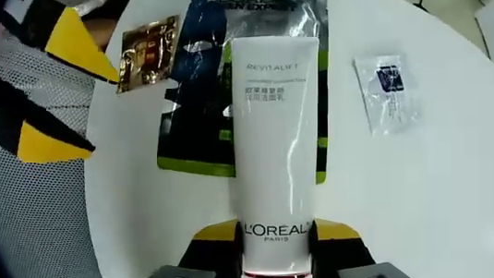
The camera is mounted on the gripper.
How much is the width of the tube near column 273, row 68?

4.7 cm

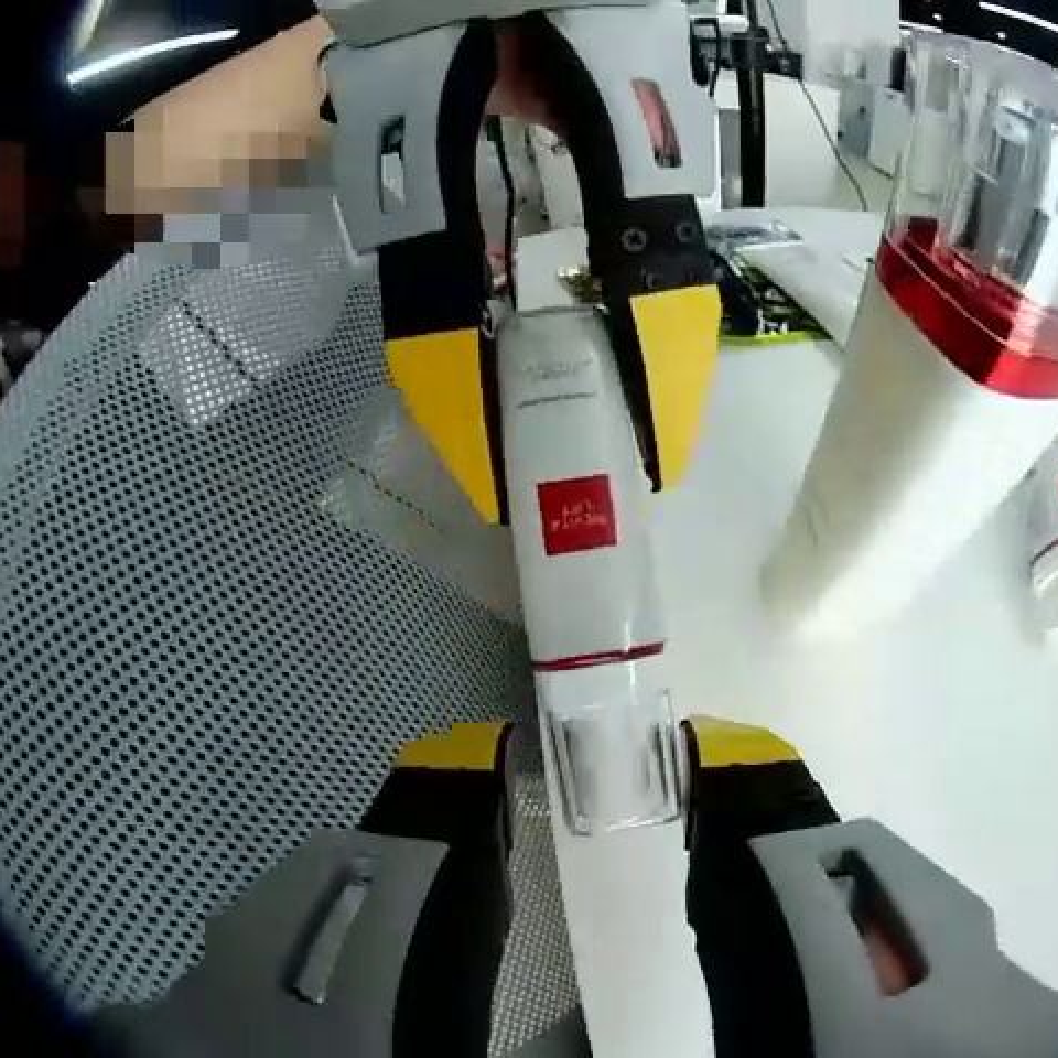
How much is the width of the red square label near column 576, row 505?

1.4 cm

